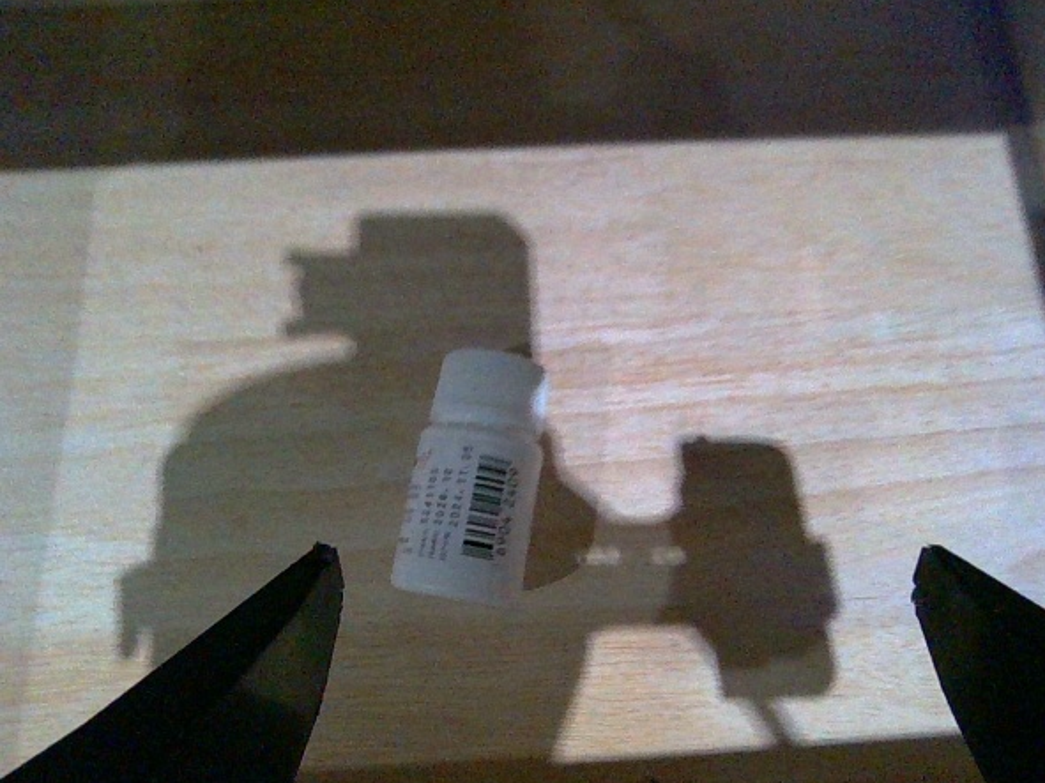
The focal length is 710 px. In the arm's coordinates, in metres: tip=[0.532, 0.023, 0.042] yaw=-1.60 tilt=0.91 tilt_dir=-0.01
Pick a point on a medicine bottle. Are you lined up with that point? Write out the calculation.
Medicine bottle: pixel (469, 476)
Where the gripper would land if lowered straight down: (601, 626)
Gap right in the image ≈ -0.030 m
Gap up in the image ≈ 0.027 m
Image right, in the arm's axes = (cos(yaw), sin(yaw)) = (cos(-1.60), sin(-1.60)) = (-0.029, -1.000)
Image up, in the arm's axes = (-sin(yaw), cos(yaw)) = (1.000, -0.029)
Move = gap right × image right + gap up × image up = -0.030 × (-0.029, -1.000) + 0.027 × (1.000, -0.029) = (0.028, 0.029) m
Target = tip + move = (0.532, 0.023) + (0.028, 0.029) = (0.560, 0.052) m
Length of the move = √(0.028² + 0.029²) = 0.040 m
Lined up (within 0.02 m)? 0.040 ≥ 0.02, so no
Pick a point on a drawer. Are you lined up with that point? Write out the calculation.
Drawer: pixel (849, 303)
Where the gripper would land if lowered straight down: (601, 626)
Gap right in the image ≈ 0.069 m
Gap up in the image ≈ 0.088 m
Image right, in the arm's axes = (cos(yaw), sin(yaw)) = (cos(-1.60), sin(-1.60)) = (-0.029, -1.000)
Image up, in the arm's axes = (-sin(yaw), cos(yaw)) = (1.000, -0.029)
Move = gap right × image right + gap up × image up = 0.069 × (-0.029, -1.000) + 0.088 × (1.000, -0.029) = (0.086, -0.072) m
Target = tip + move = (0.532, 0.023) + (0.086, -0.072) = (0.618, -0.049) m
Length of the move = √(0.086² + (-0.072)²) = 0.112 m
Lined up (within 0.02 m)? 0.112 ≥ 0.02, so no
